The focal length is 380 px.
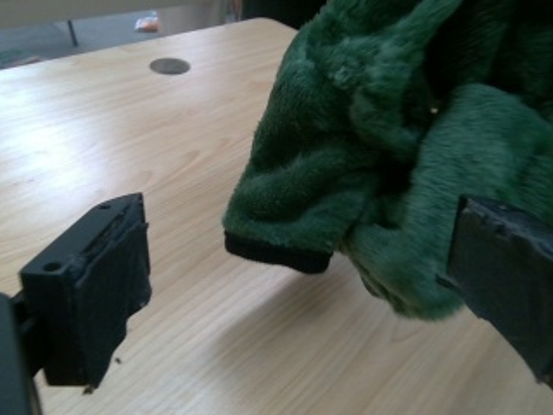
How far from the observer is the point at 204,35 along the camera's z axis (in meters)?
0.554

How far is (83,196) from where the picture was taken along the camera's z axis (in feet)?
0.918

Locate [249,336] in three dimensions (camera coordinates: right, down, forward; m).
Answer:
(-0.016, 0.075, 0.219)

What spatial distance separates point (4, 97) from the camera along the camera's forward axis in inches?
14.24

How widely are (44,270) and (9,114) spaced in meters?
0.366

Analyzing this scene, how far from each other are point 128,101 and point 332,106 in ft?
0.976

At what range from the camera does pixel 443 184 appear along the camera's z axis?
15.0 cm

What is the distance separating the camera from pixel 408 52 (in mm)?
143

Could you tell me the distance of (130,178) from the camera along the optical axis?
0.302 m

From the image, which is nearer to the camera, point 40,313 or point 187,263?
point 40,313

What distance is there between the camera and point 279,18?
693 millimetres

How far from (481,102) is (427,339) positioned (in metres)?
0.149

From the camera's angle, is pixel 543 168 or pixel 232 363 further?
pixel 232 363

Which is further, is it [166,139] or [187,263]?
[166,139]

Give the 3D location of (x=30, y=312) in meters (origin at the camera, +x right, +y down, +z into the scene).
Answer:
(-0.043, 0.018, 0.063)

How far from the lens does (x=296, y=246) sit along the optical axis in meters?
0.188

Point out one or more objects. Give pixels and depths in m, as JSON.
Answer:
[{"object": "plush toy", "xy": [413, 147], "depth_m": 0.160}]

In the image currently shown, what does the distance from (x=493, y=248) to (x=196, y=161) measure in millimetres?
279
